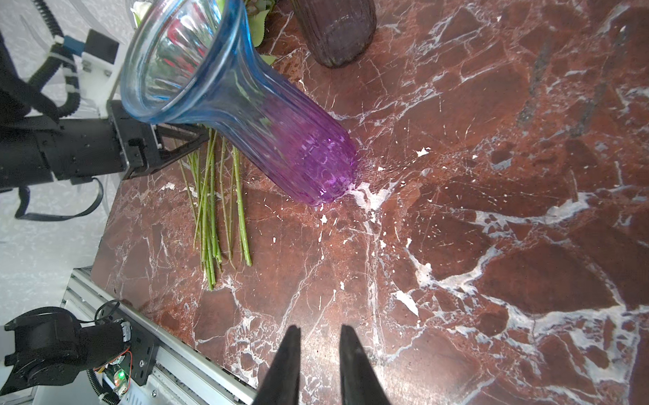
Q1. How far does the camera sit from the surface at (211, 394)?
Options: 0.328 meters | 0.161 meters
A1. 0.328 meters

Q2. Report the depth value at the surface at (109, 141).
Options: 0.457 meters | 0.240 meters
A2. 0.240 meters

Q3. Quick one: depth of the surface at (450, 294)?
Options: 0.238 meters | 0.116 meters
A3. 0.238 meters

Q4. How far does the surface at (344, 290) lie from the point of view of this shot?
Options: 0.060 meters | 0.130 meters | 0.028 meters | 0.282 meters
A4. 0.282 meters

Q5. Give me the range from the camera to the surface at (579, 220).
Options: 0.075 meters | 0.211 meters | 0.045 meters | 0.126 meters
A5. 0.211 meters

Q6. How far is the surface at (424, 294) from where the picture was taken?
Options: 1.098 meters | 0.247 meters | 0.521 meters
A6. 0.247 meters

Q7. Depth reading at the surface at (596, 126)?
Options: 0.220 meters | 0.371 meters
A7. 0.220 meters

